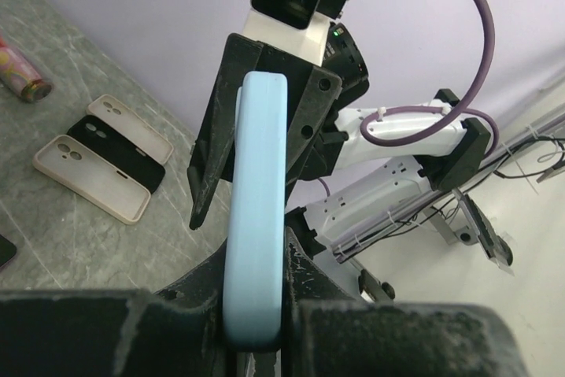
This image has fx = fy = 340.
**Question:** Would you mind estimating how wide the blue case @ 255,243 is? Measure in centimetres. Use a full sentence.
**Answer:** From the image, the width of the blue case @ 255,243 is estimated at 1.1 cm.

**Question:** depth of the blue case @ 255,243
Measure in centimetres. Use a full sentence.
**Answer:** The range from the camera to the blue case @ 255,243 is 7.0 cm.

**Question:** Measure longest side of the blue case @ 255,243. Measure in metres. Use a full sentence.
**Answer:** From one end to the other, the blue case @ 255,243 is roughly 0.067 m.

